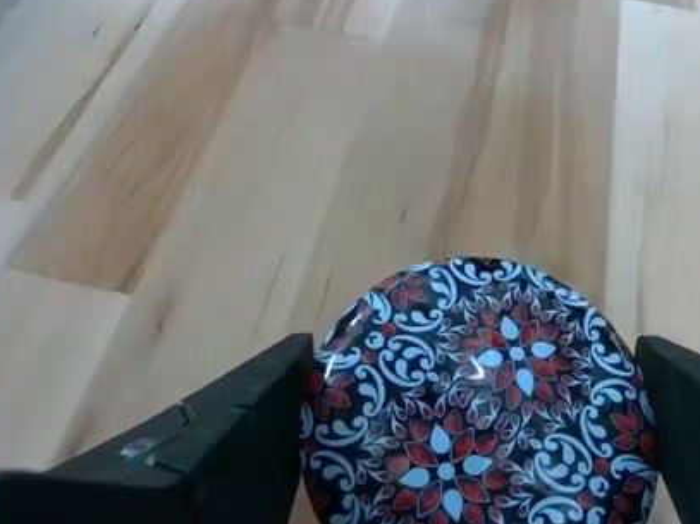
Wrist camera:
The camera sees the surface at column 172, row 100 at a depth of 19 centimetres.
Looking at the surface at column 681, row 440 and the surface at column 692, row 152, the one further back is the surface at column 692, row 152.
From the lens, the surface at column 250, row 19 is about 21 centimetres away.
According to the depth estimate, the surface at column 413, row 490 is 9 centimetres from the camera.
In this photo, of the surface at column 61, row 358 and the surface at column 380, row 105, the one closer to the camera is the surface at column 61, row 358.
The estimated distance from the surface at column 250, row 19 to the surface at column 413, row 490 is 18 centimetres.
